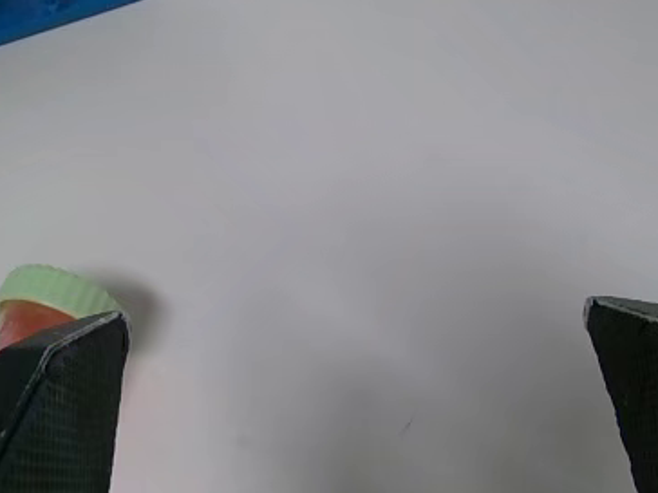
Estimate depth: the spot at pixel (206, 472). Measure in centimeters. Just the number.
17.7

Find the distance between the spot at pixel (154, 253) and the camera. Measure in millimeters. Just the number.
219

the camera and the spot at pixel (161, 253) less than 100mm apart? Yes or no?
No

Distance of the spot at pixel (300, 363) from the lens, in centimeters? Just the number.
19.7

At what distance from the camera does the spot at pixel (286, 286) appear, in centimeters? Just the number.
21.4

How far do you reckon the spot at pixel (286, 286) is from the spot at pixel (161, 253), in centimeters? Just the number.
4.0

